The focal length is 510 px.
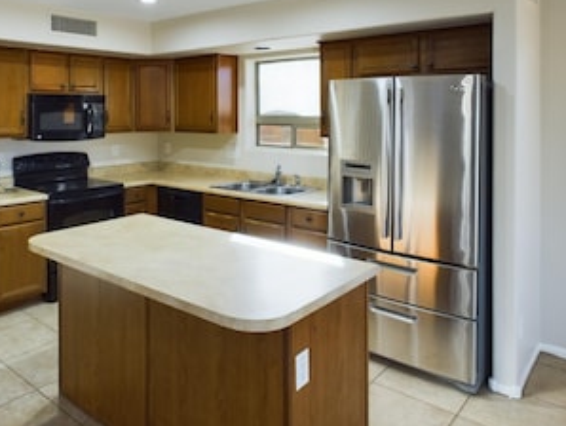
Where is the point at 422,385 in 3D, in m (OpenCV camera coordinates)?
(0.78, 0.97, 3.38)

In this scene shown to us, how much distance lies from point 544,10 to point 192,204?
10.1 feet

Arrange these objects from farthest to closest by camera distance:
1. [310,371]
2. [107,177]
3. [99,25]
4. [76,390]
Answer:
[107,177] → [99,25] → [76,390] → [310,371]

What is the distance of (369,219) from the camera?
133 inches

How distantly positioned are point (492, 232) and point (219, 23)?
2.61 metres

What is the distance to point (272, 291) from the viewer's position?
6.46 ft

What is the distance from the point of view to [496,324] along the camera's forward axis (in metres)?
3.27

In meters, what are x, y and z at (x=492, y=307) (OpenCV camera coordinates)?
(1.16, 0.49, 3.27)

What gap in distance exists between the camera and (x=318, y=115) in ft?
15.2

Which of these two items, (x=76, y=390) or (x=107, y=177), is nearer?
(x=76, y=390)

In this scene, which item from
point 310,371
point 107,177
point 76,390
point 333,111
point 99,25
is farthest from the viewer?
point 107,177

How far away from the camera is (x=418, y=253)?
128 inches

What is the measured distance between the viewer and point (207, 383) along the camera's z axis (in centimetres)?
214

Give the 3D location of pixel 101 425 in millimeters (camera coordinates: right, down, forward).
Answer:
(-947, 1054, 2691)

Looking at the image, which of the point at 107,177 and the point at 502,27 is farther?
the point at 107,177

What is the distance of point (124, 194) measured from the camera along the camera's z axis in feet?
15.1

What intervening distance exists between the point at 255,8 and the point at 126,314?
8.64 ft

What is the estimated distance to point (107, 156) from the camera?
17.0ft

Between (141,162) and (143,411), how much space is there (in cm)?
360

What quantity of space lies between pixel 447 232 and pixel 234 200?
1.82 meters

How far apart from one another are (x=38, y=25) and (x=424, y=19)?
2867mm

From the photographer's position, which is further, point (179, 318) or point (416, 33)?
point (416, 33)

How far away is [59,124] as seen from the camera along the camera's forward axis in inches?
165
